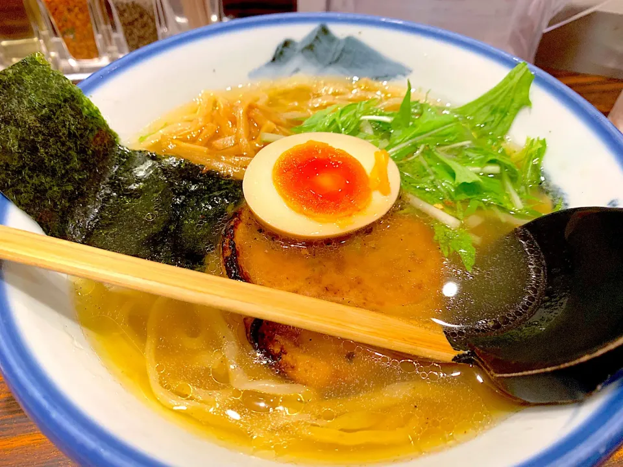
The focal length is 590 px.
the egg white at column 298, row 221 longest visible dimension (mm): 55
the soft-boiled egg half at column 320, row 185 length (mm): 55
measured depth of the soft-boiled egg half at column 320, row 185 (mm): 207
the egg white at column 298, row 221 aperture needed (mm): 37
